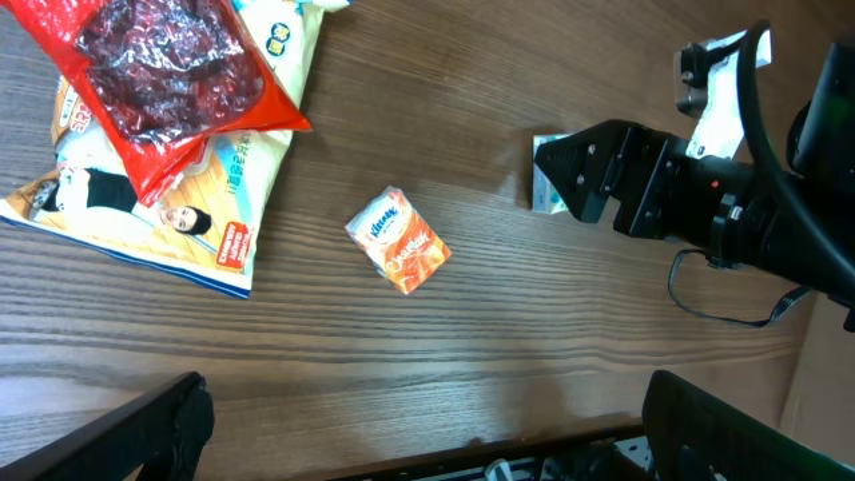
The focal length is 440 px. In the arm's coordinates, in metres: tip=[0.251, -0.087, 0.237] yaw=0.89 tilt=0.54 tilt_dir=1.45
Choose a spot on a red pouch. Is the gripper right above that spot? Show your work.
Red pouch: at (158, 59)
Spot straight below the gripper: (269, 231)
Gap right in the picture ≈ -0.058 m
Gap up in the picture ≈ 0.102 m
Picture right, in the arm's axes = (cos(yaw), sin(yaw)) = (cos(0.89), sin(0.89)) = (0.629, 0.777)
Picture up, in the arm's axes = (-sin(yaw), cos(yaw)) = (-0.777, 0.629)
Move = gap right × picture right + gap up × picture up = -0.058 × (0.629, 0.777) + 0.102 × (-0.777, 0.629) = (-0.116, 0.019) m
New position = tip + move = (0.251, -0.087) + (-0.116, 0.019) = (0.135, -0.068) m
Length of the move = √((-0.116)² + 0.019²) = 0.118 m
Lined up (within 0.02 m)? 0.118 ≥ 0.02, so no
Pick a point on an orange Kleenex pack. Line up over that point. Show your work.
Orange Kleenex pack: at (390, 231)
Spot straight below the gripper: (269, 231)
Gap right in the picture ≈ 0.083 m
Gap up in the picture ≈ -0.001 m
Picture right, in the arm's axes = (cos(yaw), sin(yaw)) = (cos(0.89), sin(0.89)) = (0.629, 0.777)
Picture up, in the arm's axes = (-sin(yaw), cos(yaw)) = (-0.777, 0.629)
Move = gap right × picture right + gap up × picture up = 0.083 × (0.629, 0.777) + (-0.001) × (-0.777, 0.629) = (0.053, 0.064) m
New position = tip + move = (0.251, -0.087) + (0.053, 0.064) = (0.304, -0.023) m
Length of the move = √(0.053² + 0.064²) = 0.083 m
Lined up to begin with (within 0.02 m)? 0.083 ≥ 0.02, so no
